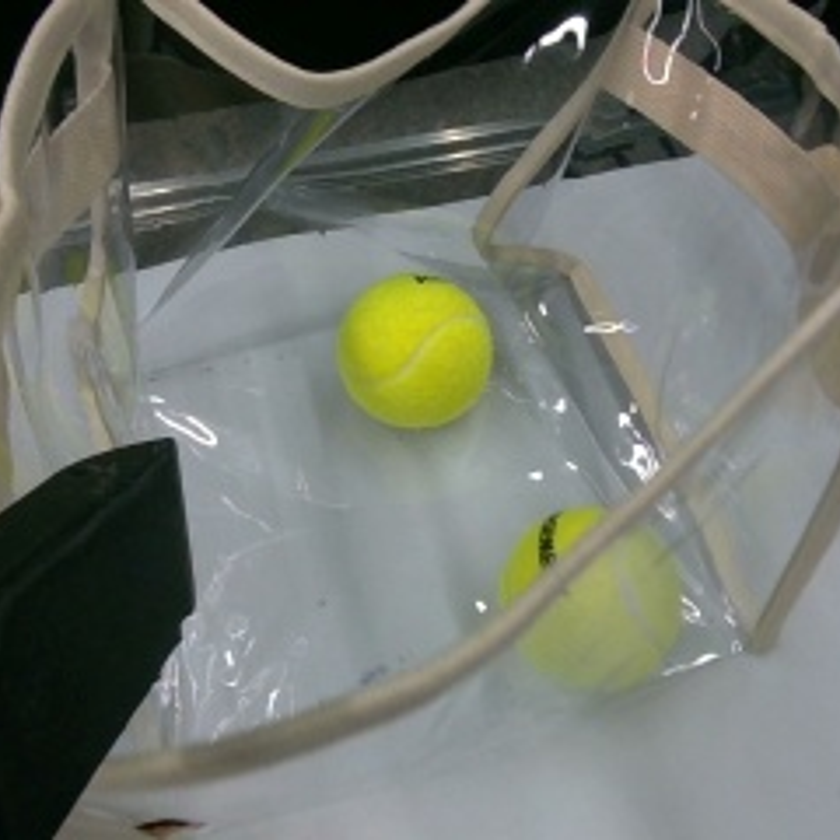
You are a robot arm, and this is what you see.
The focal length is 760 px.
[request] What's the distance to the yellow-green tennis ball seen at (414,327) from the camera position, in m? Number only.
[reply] 0.327
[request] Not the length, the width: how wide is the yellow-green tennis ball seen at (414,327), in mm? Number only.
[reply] 68
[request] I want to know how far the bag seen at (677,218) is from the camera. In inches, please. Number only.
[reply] 16.4
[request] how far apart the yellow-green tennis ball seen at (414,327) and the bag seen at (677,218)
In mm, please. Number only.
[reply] 177
